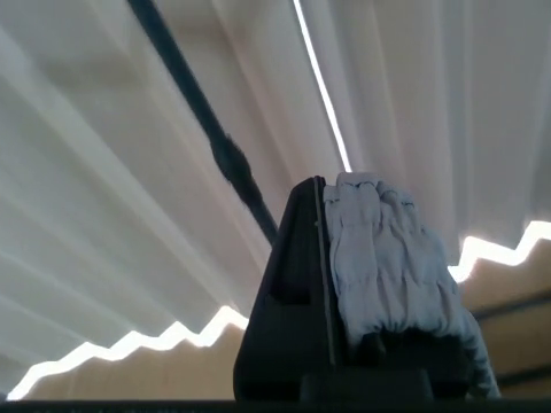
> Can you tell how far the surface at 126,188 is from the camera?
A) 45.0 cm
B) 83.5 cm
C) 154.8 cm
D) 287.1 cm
B
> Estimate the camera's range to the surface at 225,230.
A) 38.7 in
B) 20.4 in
A
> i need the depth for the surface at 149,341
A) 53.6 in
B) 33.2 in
A
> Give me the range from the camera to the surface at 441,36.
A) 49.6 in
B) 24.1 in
B
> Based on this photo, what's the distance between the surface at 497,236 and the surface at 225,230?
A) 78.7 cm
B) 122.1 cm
A
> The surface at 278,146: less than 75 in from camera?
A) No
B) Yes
B
